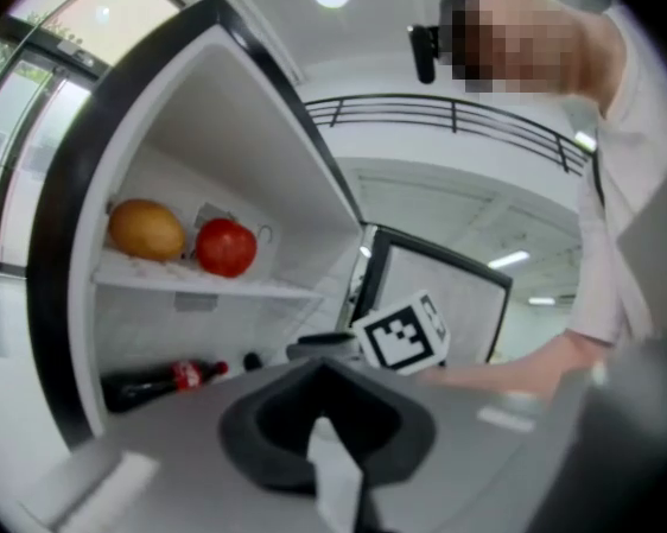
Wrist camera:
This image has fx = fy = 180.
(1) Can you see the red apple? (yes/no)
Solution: yes
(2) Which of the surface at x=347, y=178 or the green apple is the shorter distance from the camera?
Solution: not in view
